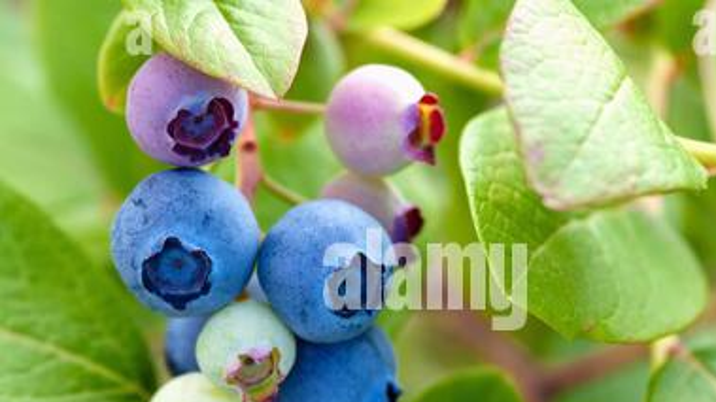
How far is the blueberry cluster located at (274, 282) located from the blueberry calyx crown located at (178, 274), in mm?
Around 10 mm

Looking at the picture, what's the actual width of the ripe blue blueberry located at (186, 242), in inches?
Around 0.6 in

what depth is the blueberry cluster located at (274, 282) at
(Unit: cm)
Around 19.8 cm

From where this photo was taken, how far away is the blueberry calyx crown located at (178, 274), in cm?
Around 19.5 cm

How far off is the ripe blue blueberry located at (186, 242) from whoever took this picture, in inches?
Around 7.6 in

